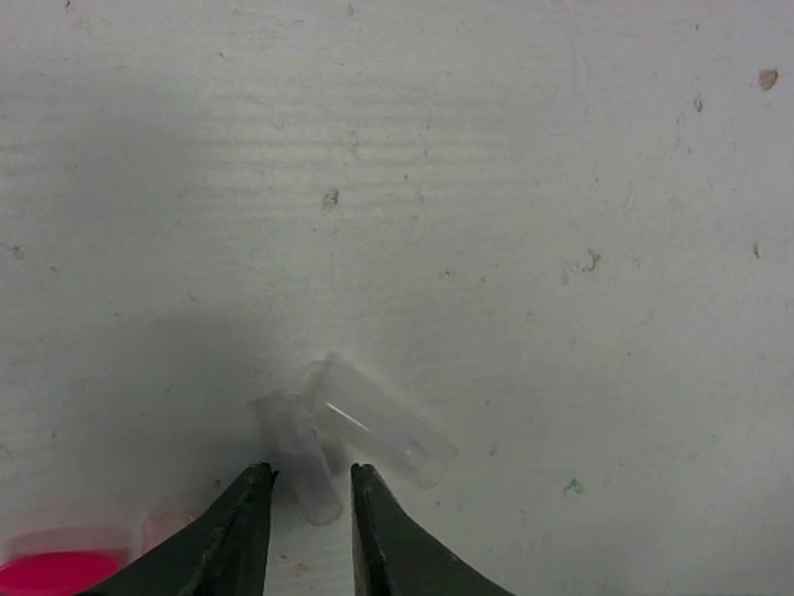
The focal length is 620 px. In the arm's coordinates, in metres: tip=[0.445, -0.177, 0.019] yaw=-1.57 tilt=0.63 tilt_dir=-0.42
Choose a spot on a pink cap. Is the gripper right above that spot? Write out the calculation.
Pink cap: at (33, 582)
Going straight down, the gripper lands at: (311, 464)
Gap right in the image ≈ -0.064 m
Gap up in the image ≈ -0.015 m
Image right, in the arm's axes = (cos(yaw), sin(yaw)) = (cos(-1.57), sin(-1.57)) = (0.001, -1.000)
Image up, in the arm's axes = (-sin(yaw), cos(yaw)) = (1.000, 0.001)
Move = gap right * image right + gap up * image up = -0.064 * (0.001, -1.000) + (-0.015) * (1.000, 0.001) = (-0.015, 0.064) m
Goal = tip + move = (0.445, -0.177) + (-0.015, 0.064) = (0.430, -0.113) m
Distance to move = sqrt((-0.015)^2 + 0.064^2) = 0.066 m
Lined up (within 0.02 m)? 0.066 >= 0.02, so no
